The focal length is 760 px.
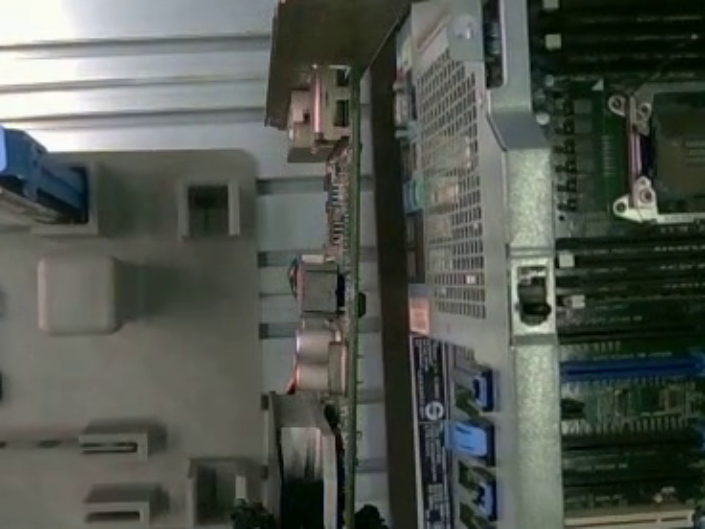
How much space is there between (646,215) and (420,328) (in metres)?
0.142

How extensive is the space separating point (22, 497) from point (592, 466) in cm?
31.3

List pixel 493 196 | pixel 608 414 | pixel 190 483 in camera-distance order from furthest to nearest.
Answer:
pixel 608 414, pixel 190 483, pixel 493 196

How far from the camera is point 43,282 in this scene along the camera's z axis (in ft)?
0.860

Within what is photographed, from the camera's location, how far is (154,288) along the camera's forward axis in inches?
15.92

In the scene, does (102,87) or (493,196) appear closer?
(493,196)

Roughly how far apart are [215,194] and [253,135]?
53mm

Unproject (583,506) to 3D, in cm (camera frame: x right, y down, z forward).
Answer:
(12.6, 13.4, 42.1)

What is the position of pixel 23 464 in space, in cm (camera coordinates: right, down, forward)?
(-17.9, 10.9, 38.9)

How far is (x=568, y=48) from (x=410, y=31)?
0.092 meters

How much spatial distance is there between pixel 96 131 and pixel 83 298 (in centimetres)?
17.5

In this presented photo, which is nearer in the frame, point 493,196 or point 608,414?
point 493,196

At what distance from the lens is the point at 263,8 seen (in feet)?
1.385

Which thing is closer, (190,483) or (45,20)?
(190,483)

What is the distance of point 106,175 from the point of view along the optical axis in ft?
1.319

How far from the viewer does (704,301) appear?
1.418 ft

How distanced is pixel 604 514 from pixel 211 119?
0.999ft

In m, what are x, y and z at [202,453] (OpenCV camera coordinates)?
(-0.083, 0.104, 0.407)

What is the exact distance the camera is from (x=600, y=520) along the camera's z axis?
1.359 ft

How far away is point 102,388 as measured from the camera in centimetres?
39.9

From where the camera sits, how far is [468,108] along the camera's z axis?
0.985 feet

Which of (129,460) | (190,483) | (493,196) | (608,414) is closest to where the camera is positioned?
(493,196)

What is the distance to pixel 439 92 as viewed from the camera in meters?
0.340
